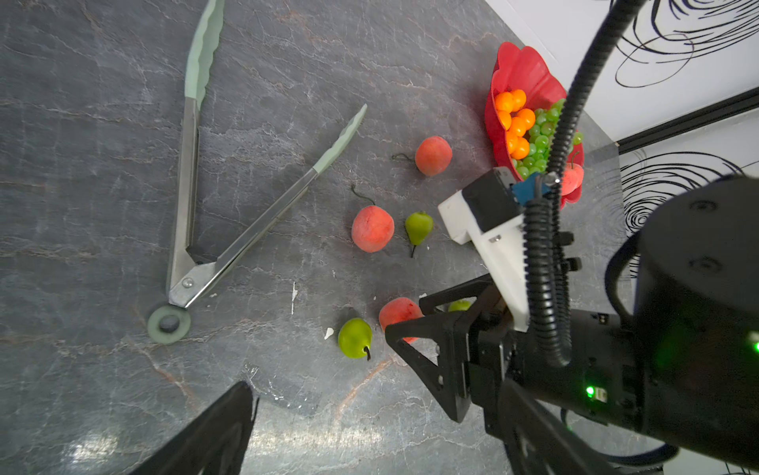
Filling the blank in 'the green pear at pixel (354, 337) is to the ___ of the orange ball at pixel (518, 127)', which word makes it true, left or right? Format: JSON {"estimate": "left"}
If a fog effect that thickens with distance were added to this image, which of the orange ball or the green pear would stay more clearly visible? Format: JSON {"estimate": "the green pear"}
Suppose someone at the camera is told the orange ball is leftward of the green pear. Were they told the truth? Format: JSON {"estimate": "no"}
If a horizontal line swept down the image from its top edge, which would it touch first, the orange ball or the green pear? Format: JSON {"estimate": "the orange ball"}
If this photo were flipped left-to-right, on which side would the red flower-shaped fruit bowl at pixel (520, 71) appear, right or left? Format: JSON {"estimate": "left"}
